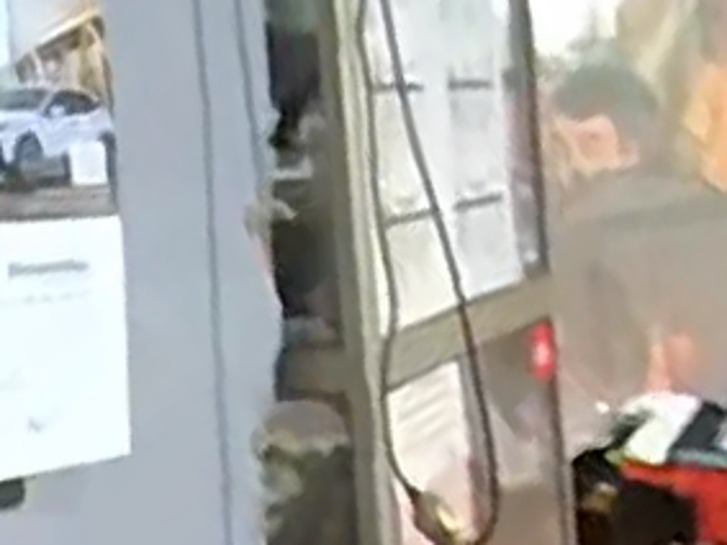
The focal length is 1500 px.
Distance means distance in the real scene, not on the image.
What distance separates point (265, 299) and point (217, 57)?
0.822 feet

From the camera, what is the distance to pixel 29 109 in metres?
1.08

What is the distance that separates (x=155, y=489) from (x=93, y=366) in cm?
23.5

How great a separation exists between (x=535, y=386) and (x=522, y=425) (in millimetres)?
69

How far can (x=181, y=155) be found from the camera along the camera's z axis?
1427 mm

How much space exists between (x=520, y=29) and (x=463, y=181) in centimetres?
27.8

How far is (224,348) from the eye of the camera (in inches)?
57.24

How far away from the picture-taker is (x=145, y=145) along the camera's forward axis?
1.41m

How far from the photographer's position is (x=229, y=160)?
58.34 inches

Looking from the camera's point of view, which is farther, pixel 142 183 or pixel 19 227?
pixel 142 183

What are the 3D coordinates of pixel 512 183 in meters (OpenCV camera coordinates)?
(0.191, -0.114, 1.941)

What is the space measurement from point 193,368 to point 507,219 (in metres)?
0.66

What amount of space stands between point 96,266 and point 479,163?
31.64 inches

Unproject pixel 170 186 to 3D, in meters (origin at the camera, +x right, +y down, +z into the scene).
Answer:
(-0.183, -0.082, 1.415)

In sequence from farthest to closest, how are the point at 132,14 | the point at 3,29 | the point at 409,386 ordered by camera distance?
the point at 409,386 → the point at 132,14 → the point at 3,29

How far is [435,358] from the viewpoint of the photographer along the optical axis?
1522mm

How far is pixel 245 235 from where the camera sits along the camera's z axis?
4.943 feet

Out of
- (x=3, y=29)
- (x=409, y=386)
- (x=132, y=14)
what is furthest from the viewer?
(x=409, y=386)

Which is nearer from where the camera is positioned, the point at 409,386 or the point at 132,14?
the point at 132,14

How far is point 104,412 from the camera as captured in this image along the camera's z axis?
111.4cm

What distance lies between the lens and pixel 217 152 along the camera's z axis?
4.809 feet

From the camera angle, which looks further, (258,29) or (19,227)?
(258,29)

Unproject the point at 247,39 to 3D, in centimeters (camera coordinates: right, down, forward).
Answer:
(-11.8, -23.7, 151.9)
